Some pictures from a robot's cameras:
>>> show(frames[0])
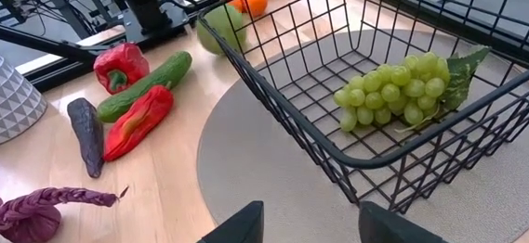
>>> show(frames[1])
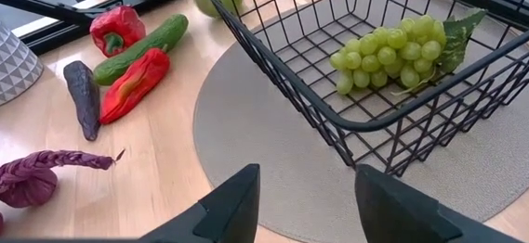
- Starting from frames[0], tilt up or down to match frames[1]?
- down
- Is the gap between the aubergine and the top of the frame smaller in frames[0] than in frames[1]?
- no
